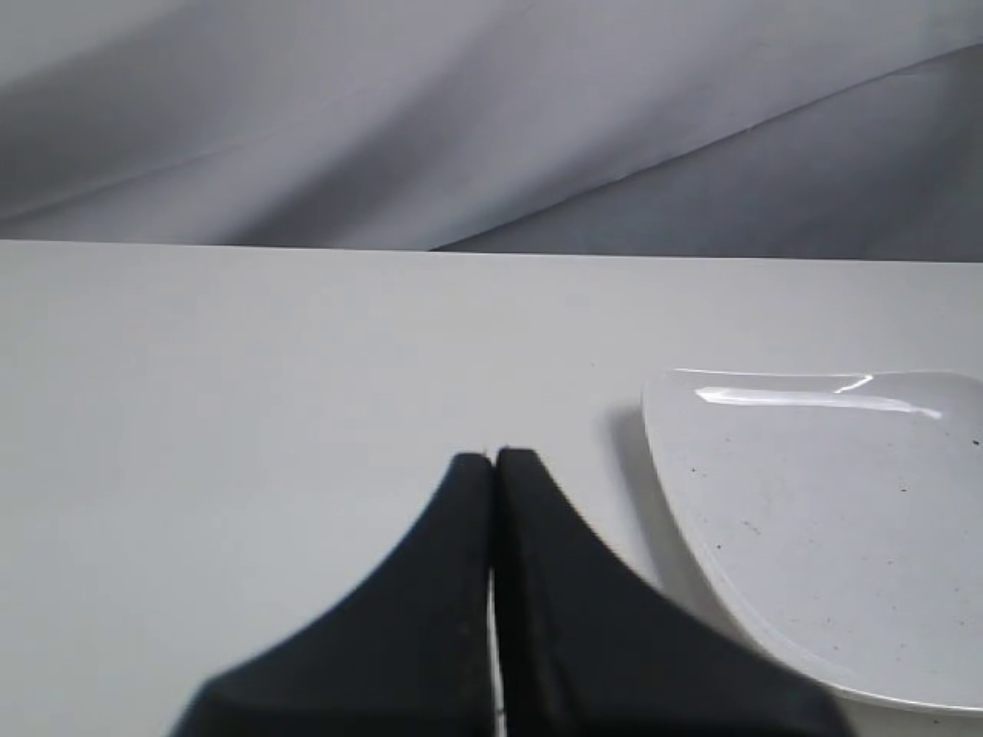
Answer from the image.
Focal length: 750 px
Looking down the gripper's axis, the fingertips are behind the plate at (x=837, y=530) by 224mm.
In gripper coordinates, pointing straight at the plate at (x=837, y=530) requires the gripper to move down.
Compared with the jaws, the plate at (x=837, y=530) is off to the right.
